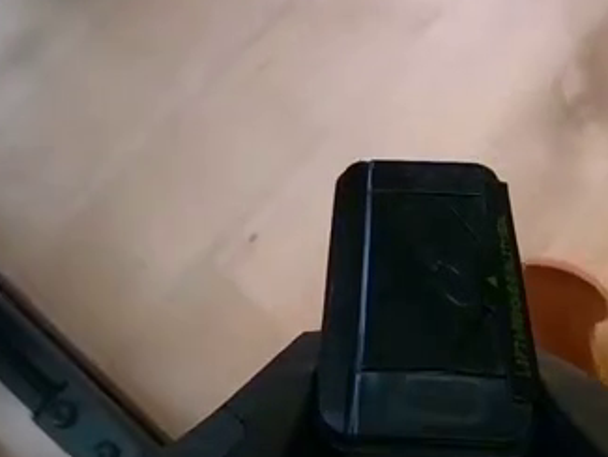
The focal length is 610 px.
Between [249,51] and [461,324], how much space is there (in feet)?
0.625

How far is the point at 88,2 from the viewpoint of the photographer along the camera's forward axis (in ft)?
0.818

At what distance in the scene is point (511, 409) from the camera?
7.3 centimetres

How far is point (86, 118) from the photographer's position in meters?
0.245

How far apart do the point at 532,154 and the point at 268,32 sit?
0.116 meters

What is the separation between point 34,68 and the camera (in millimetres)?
248

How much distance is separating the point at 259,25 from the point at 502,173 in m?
0.113

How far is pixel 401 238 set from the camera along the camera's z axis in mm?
90

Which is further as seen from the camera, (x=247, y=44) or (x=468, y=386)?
(x=247, y=44)

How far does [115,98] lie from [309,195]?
0.086m

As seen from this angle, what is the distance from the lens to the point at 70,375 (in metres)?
0.213

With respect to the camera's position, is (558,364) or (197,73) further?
(197,73)

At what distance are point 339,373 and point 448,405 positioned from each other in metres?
0.014

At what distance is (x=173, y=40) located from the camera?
24.7cm

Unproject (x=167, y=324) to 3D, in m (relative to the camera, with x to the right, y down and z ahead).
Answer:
(-0.053, 0.038, 0.238)

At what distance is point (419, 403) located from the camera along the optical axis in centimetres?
7.4

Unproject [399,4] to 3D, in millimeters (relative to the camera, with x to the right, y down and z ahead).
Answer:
(39, -90, 246)

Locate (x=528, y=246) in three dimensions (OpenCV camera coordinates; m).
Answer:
(0.090, 0.007, 0.237)

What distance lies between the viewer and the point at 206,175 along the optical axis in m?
0.242

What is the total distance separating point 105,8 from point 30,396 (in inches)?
5.94
